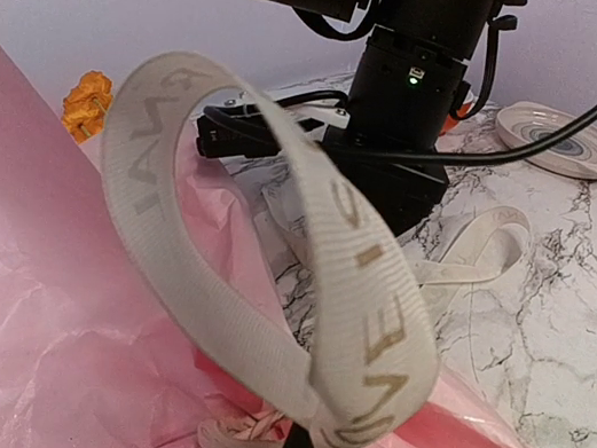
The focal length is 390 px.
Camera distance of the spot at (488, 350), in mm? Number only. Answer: 210
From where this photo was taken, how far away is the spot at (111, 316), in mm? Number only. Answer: 163
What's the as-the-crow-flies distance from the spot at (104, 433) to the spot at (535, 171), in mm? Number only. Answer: 461
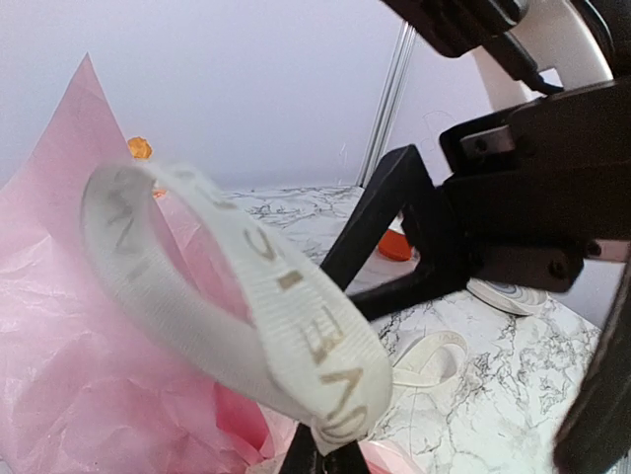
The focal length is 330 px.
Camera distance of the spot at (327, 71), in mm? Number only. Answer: 637
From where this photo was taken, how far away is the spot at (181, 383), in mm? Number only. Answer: 165
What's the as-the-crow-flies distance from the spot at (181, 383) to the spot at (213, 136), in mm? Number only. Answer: 478
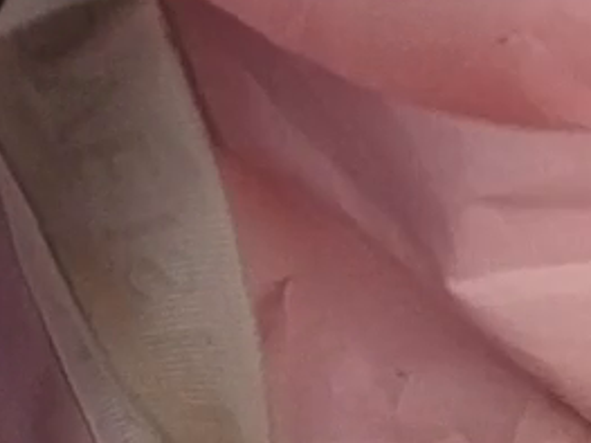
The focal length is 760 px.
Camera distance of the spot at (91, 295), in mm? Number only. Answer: 102
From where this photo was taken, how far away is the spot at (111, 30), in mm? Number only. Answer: 105
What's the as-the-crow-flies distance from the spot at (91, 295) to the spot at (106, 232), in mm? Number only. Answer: 9
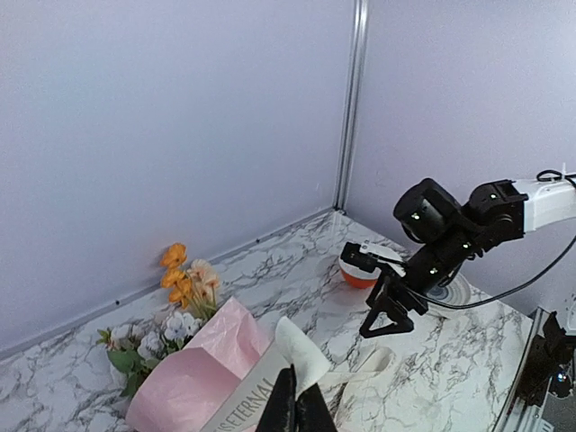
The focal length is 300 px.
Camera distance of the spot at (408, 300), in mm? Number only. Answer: 381
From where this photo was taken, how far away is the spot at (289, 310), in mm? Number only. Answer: 624
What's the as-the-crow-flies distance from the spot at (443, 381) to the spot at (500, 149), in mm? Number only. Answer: 541
